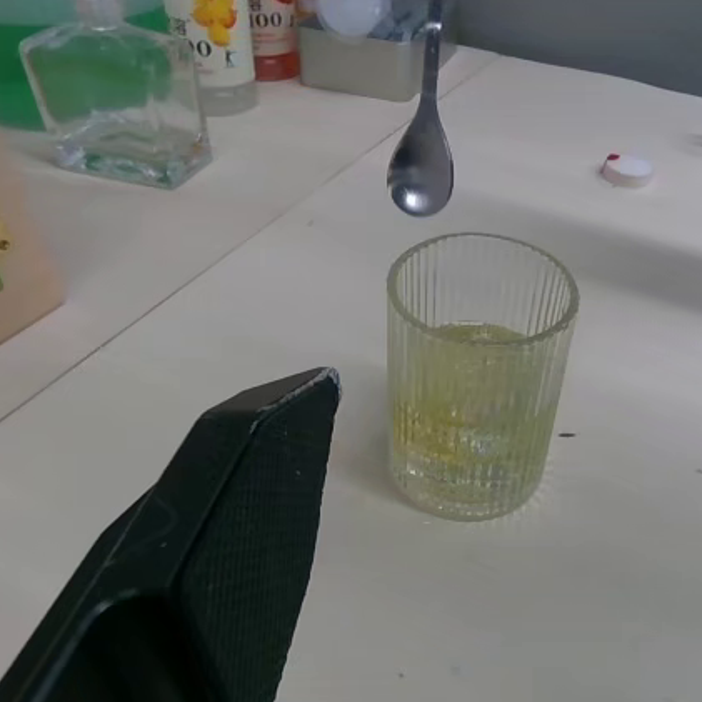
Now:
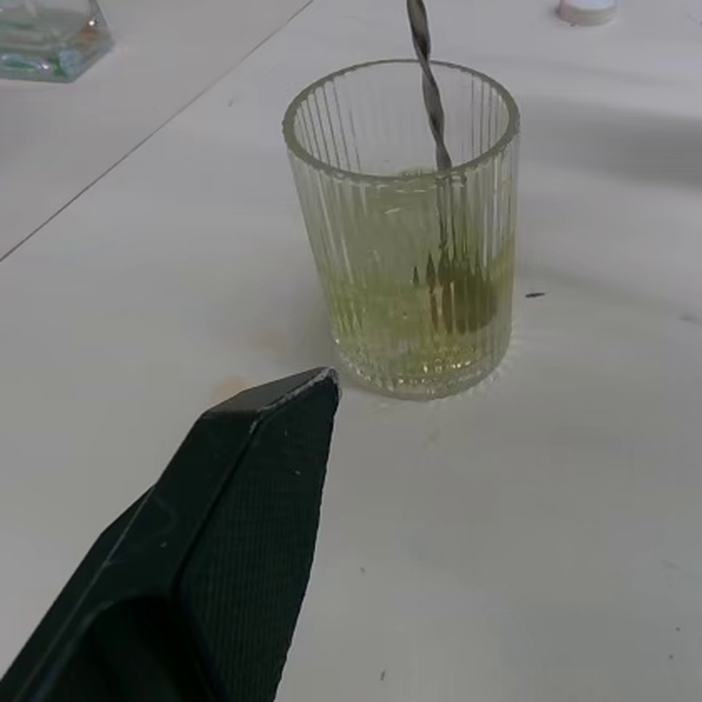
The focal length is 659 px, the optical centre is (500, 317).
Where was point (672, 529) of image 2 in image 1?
[679, 669]
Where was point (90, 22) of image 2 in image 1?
[197, 138]
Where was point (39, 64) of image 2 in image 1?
[147, 170]
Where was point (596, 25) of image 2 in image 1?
[634, 188]
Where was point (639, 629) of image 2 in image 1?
out of view
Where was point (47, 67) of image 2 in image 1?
[154, 174]
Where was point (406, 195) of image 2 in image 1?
[486, 355]
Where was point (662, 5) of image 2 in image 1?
[694, 176]
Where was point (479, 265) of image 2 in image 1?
[533, 413]
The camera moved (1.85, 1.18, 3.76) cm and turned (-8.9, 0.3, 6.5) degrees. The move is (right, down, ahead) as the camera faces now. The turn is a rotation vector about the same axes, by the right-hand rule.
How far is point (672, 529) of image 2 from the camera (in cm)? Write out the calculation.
Match in image 1: (679, 669)
Lens distortion: small
Without the rotation = (679, 669) rotated by (8.9, -0.3, -6.5) degrees = (695, 526)
Parallax in x = 695 - 672 = 23 px
Pixels from centre = 695 - 500 = 195 px
Depth = (focal length * move right - pixels from centre * move ahead) / parallax = (659 * 1.85 - 195 * 3.76) / 23 = (1219.15 - 733.2) / 23 = 485.95 / 23 = 21.1 cm
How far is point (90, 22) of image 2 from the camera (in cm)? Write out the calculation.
Match in image 1: (197, 138)
Lens distortion: too large to triangulate
Depth by eye: about 39.2 cm
